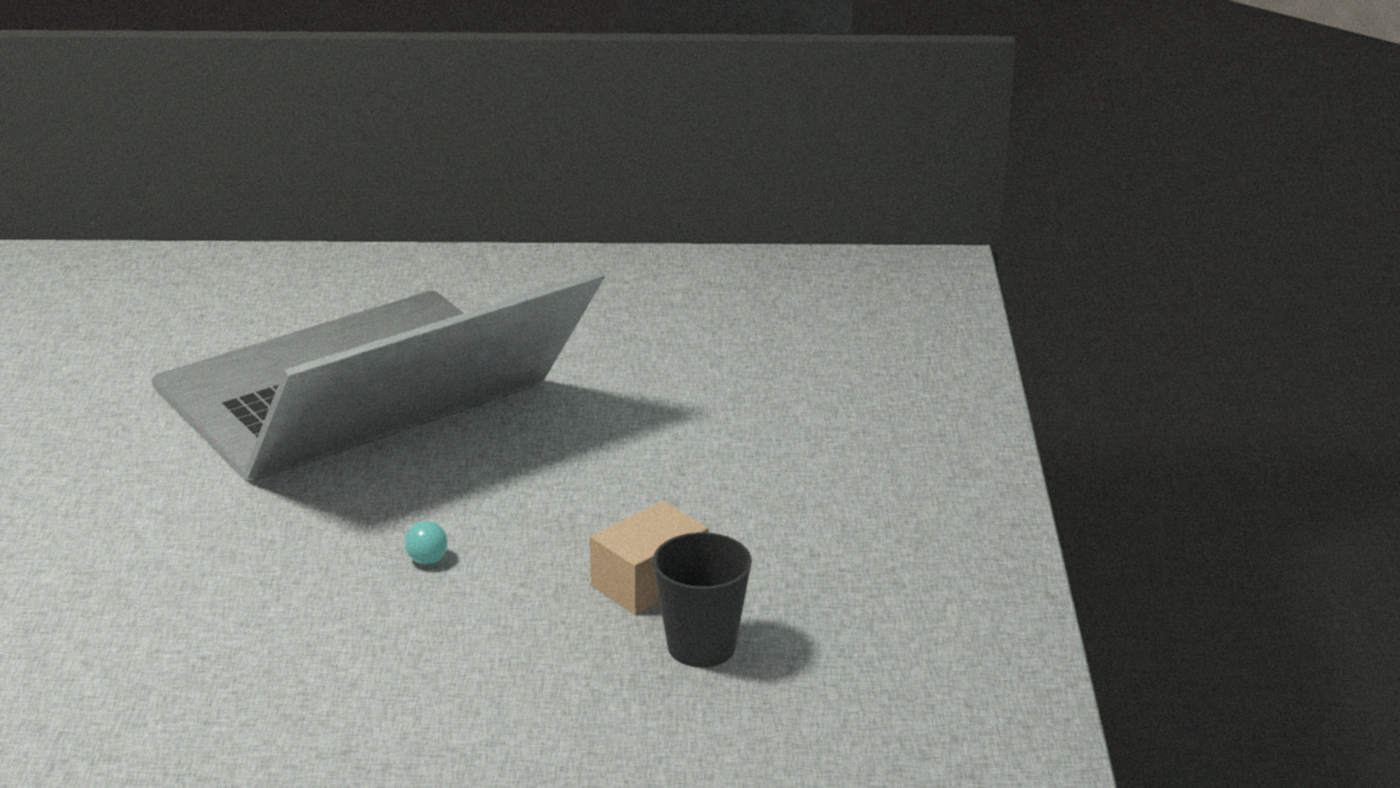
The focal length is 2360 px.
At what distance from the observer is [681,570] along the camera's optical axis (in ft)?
6.776

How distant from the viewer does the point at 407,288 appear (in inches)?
103.95

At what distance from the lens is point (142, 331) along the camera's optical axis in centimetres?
255.2

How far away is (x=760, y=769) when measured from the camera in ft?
6.326

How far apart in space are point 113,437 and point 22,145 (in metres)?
0.485

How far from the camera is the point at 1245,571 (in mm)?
3259

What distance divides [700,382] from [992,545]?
1.328 feet

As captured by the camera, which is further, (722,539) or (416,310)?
(416,310)

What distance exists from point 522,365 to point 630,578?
0.370m

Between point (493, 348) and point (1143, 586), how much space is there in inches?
49.67

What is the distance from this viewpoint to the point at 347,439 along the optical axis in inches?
91.65

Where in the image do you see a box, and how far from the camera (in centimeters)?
(634, 554), 209.6 centimeters

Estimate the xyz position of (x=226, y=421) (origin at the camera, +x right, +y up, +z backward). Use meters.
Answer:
(-0.475, -0.028, -2.369)

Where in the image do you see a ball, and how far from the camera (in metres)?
[426, 542], 2.152 metres

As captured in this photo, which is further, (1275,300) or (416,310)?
(1275,300)

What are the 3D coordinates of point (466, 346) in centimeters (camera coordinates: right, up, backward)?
(-22.4, 4.6, -226.7)

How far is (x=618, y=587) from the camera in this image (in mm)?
2115

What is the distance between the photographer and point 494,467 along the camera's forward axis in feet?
7.614

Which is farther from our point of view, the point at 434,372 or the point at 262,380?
the point at 262,380
